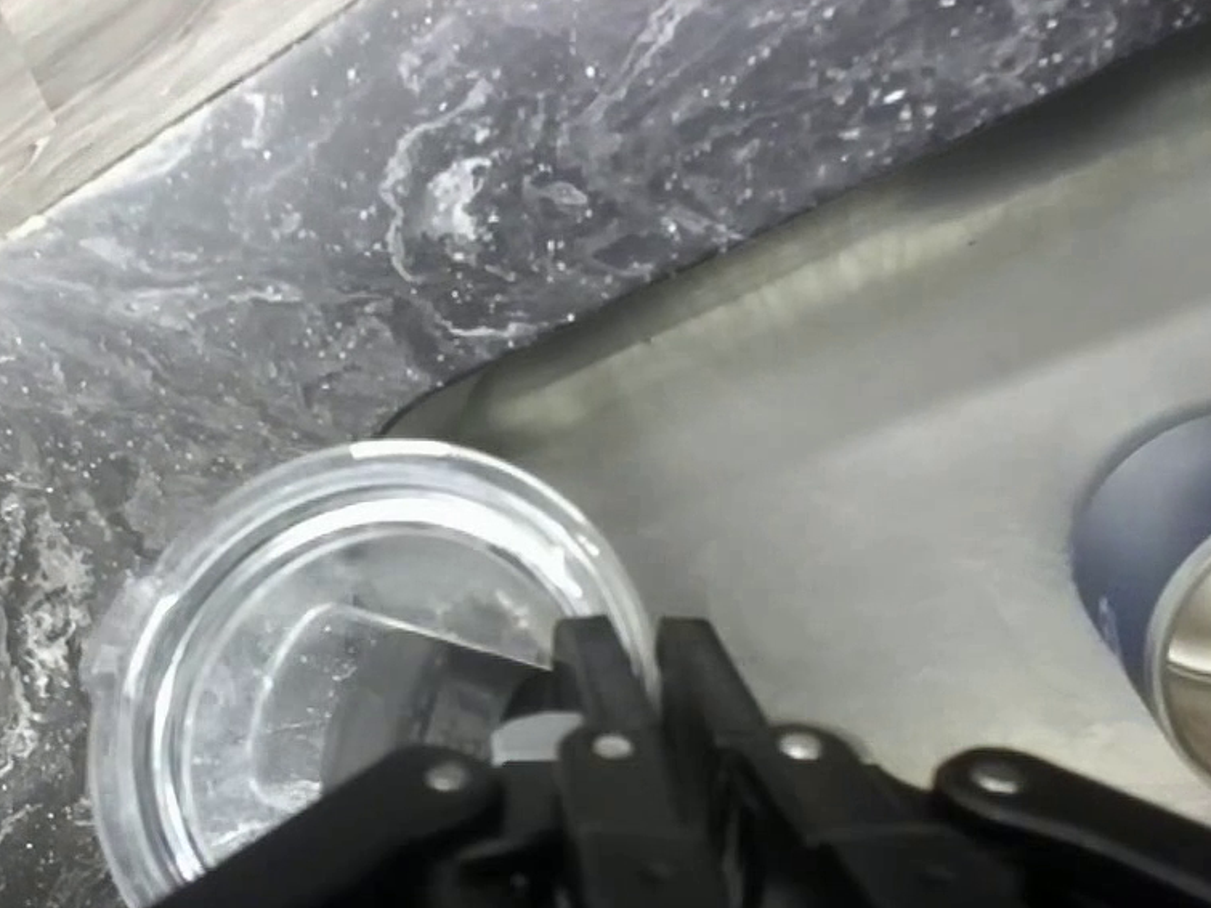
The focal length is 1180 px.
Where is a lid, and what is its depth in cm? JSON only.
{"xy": [374, 579], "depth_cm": 18.9}
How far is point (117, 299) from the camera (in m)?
0.302
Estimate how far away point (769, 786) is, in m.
0.122
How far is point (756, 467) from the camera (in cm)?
39.7
